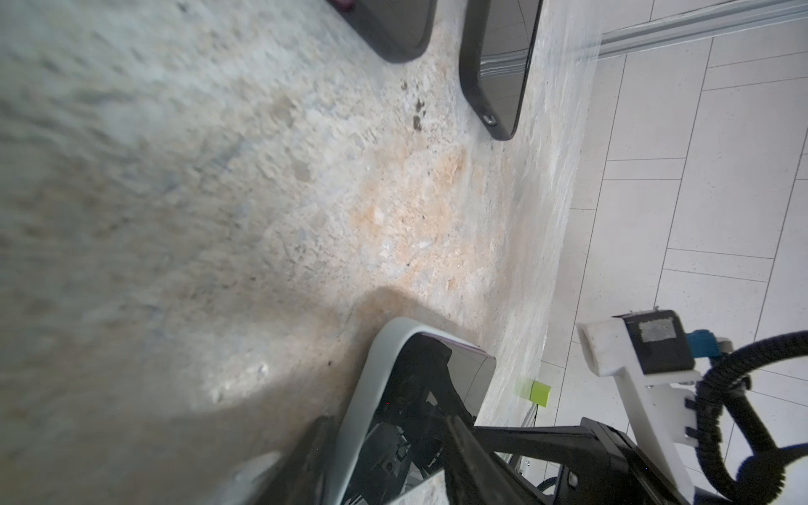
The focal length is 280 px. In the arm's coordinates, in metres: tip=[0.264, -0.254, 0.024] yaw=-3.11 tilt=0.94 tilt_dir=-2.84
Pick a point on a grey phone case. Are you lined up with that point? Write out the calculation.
Grey phone case: pixel (371, 384)
Going straight down, the gripper lands at: (374, 424)
Gap right in the image ≈ 0.003 m
Gap up in the image ≈ 0.012 m
Image right, in the arm's axes = (cos(yaw), sin(yaw)) = (cos(-3.11), sin(-3.11)) = (-1.000, -0.032)
Image up, in the arm's axes = (-sin(yaw), cos(yaw)) = (0.032, -1.000)
Move = gap right × image right + gap up × image up = 0.003 × (-1.000, -0.032) + 0.012 × (0.032, -1.000) = (-0.003, -0.012) m
Goal = tip + move = (0.264, -0.254) + (-0.003, -0.012) = (0.261, -0.266) m
Distance to move = √((-0.003)² + (-0.012)²) = 0.012 m
Lined up (within 0.02 m)? 0.012 < 0.02, so yes
